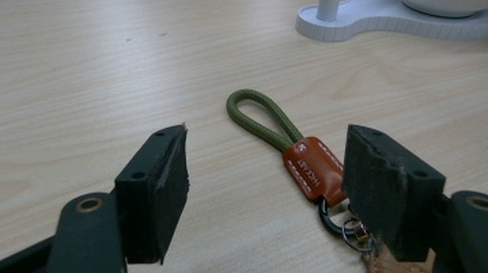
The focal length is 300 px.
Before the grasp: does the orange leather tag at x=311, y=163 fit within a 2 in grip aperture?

Yes

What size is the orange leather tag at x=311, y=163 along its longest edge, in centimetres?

3.8 cm

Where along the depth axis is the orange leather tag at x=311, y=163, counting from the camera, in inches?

6.1 in

